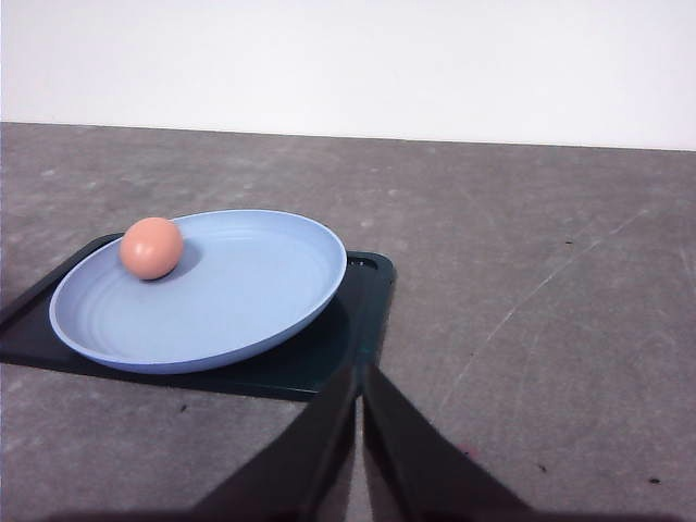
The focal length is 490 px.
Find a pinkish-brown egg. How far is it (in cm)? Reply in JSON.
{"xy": [150, 250], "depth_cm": 36.4}
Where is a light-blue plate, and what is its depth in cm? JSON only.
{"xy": [257, 272], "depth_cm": 38.9}
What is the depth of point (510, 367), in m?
0.309
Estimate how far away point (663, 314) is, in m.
0.354
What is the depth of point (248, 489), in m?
0.070
